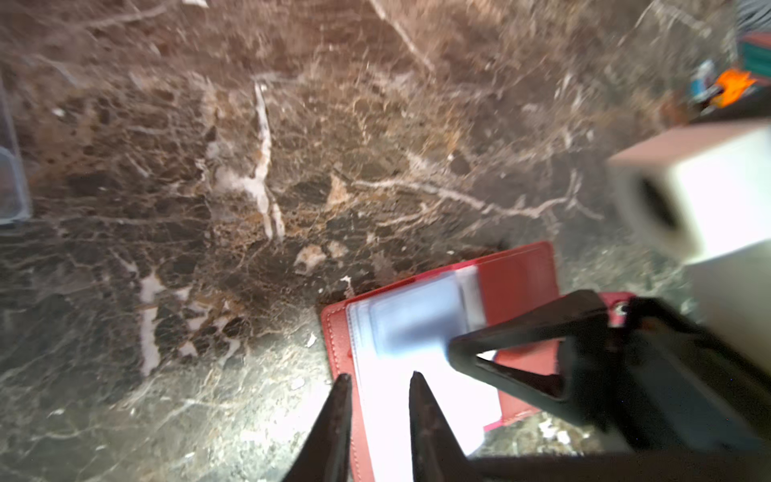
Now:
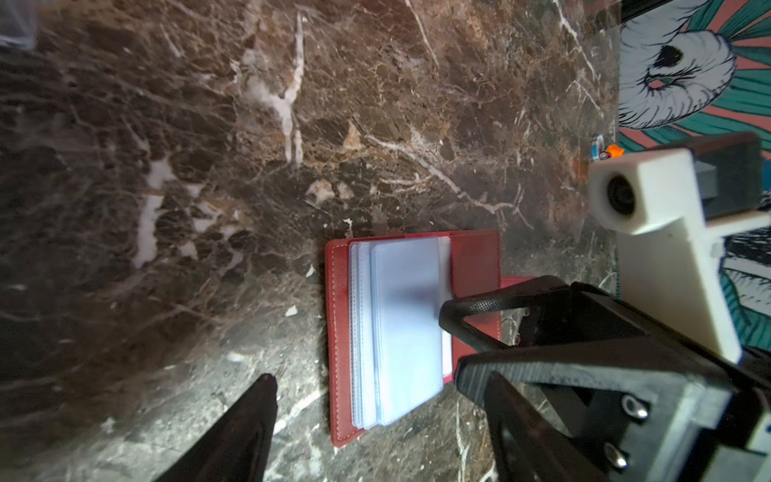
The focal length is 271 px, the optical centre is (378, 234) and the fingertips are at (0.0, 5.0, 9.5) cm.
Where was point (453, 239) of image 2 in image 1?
[482, 266]
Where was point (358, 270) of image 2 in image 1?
[359, 331]
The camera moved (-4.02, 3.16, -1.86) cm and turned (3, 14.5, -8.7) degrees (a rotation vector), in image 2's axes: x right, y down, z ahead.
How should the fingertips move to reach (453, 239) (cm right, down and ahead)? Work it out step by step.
Match in image 1: (482, 266)
Lens distortion: small
Corrected for the turn = (482, 266) rotated by (-3, -14.5, 8.7) degrees = (403, 288)
Parallax in x = 403 - 453 = -50 px
Pixels from centre = 403 - 378 = 25 px
Depth = (focal length * move right - pixels from centre * move ahead) / parallax = (271 * (-4.02) - 25 * (-1.86)) / (-50) = (-1089.42 - (-46.5)) / (-50) = -1042.92 / (-50) = 20.9 cm
Right of the camera = (x - centre x) * depth / focal length = (453 - 378) * 20.9 / 271 = 5.8 cm
Down from the camera = (y - centre y) * depth / focal length = (239 - 234) * 20.9 / 271 = 0.4 cm
From the fingertips = (right, down, depth) - fingertips = (5.8, 0.4, 20.9) - (0.0, 5.0, 9.5) = (5.8, -4.6, 11.4) cm
Would the fingertips close on that exact spot? no
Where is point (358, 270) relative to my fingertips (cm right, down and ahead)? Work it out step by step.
Match in image 1: (359, 331)
Lens distortion: small
Corrected for the turn = (359, 331) rotated by (-3, -14.5, 8.7) degrees = (269, 344)
Parallax in x = 269 - 358 = -89 px
Pixels from centre = 269 - 378 = -109 px
Depth = (focal length * move right - pixels from centre * move ahead) / parallax = (271 * (-4.02) - (-109) * (-1.86)) / (-89) = (-1089.42 - 202.74) / (-89) = -1292.16 / (-89) = 14.5 cm
Right of the camera = (x - centre x) * depth / focal length = (358 - 378) * 14.5 / 271 = -1.1 cm
Down from the camera = (y - centre y) * depth / focal length = (270 - 234) * 14.5 / 271 = 1.9 cm
From the fingertips = (right, down, depth) - fingertips = (-1.1, 1.9, 14.5) - (0.0, 5.0, 9.5) = (-1.1, -3.1, 5.0) cm
Would the fingertips close on that exact spot? no
